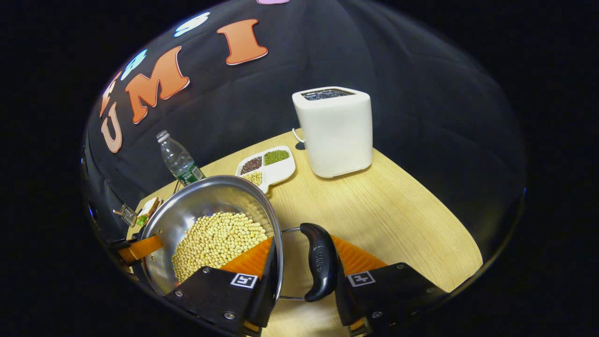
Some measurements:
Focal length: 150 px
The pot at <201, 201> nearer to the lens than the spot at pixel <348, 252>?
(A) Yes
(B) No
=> B
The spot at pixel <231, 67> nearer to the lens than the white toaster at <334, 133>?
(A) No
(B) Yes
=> A
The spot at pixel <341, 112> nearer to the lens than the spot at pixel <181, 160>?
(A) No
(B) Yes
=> B
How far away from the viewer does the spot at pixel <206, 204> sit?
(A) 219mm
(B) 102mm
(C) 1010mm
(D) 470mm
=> A
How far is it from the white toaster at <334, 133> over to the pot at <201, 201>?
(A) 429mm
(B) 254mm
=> B
